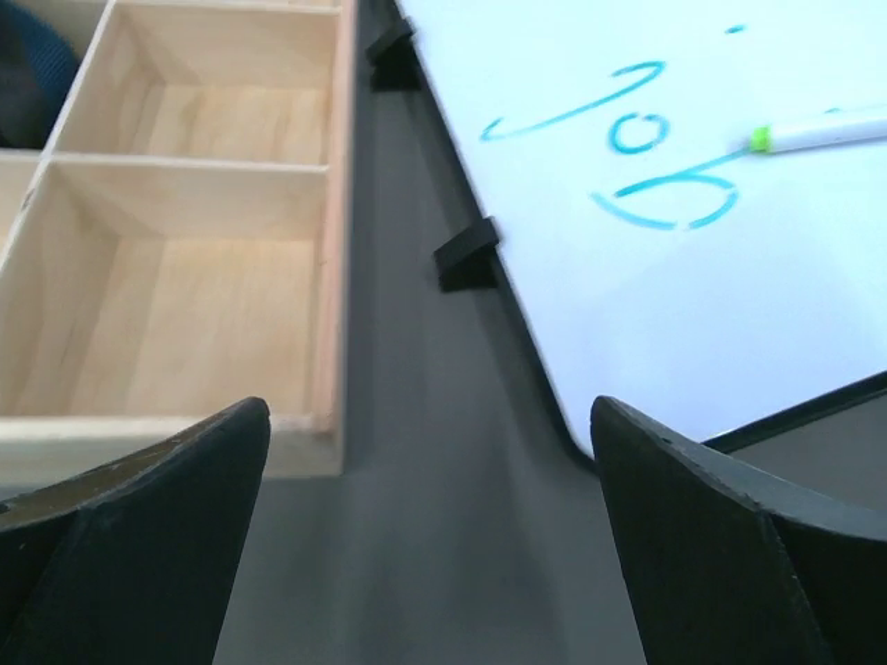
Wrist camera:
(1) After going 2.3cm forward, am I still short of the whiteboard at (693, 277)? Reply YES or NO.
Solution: YES.
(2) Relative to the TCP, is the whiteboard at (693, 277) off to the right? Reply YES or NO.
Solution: YES.
